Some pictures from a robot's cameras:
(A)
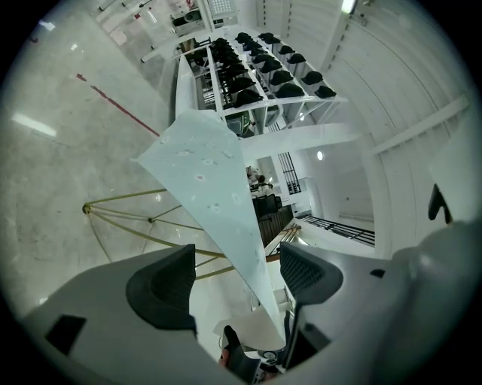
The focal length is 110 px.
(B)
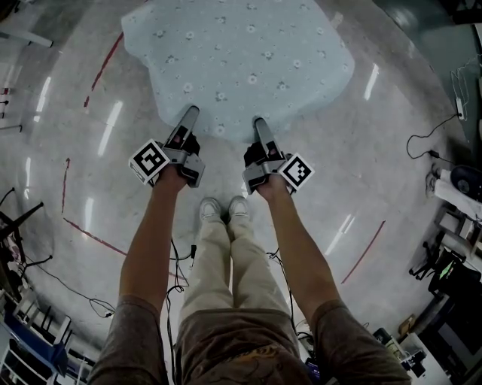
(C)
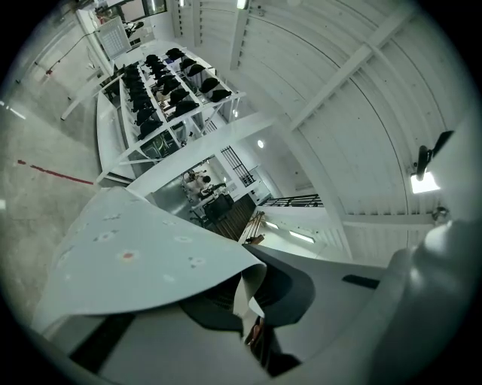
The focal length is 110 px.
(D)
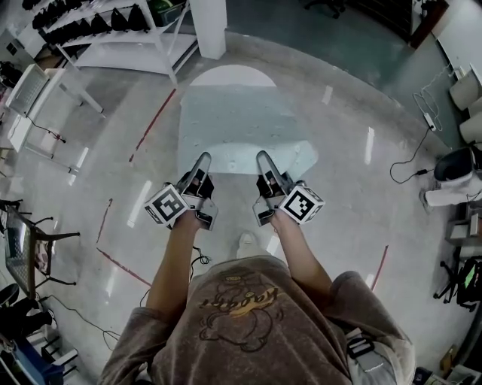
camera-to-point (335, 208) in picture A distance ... 5.77 m.
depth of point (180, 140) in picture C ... 1.32 m.
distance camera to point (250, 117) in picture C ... 1.61 m.
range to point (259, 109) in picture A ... 1.09 m.
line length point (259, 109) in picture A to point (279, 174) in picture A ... 6.35 m.
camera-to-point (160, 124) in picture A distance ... 0.88 m.
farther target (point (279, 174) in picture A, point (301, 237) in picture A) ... Point (279, 174) in picture A.
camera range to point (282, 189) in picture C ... 7.37 m.
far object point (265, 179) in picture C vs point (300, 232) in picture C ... Point (265, 179) in picture C.
